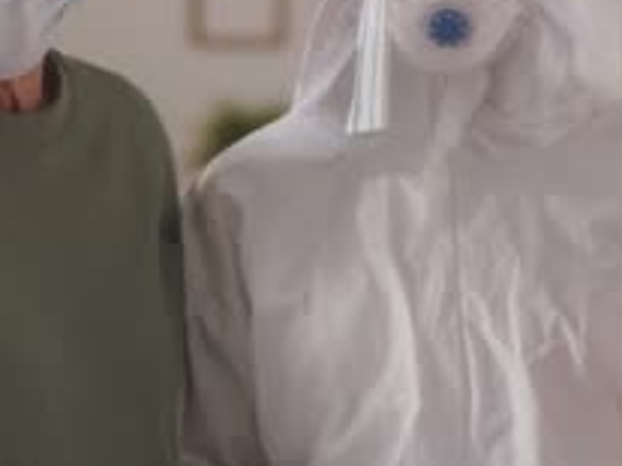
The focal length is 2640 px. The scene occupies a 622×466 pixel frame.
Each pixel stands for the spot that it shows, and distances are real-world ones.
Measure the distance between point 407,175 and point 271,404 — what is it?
23 cm

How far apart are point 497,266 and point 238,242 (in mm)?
224

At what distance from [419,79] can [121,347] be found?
1.18 ft

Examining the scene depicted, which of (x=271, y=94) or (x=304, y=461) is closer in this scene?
(x=304, y=461)

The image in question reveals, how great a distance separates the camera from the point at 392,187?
2253 mm

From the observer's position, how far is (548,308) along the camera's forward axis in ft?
7.21

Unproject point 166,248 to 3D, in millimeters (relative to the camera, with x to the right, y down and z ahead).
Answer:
(-122, 13, 2250)

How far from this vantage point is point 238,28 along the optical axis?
19.8ft

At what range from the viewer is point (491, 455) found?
85.4 inches

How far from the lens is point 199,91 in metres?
6.05

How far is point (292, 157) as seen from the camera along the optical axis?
7.48ft

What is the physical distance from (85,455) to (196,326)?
0.23 metres

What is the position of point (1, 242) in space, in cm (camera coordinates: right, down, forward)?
(-24, 1, 205)

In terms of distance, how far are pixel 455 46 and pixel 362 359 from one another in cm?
27

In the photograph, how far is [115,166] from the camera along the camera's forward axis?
85.7 inches

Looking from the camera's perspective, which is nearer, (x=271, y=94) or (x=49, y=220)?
(x=49, y=220)

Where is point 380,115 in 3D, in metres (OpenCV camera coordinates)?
(0.06, -0.10, 2.21)

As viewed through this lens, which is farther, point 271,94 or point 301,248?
point 271,94

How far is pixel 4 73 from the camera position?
208cm

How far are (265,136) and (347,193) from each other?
10 cm

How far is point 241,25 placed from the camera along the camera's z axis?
6040mm
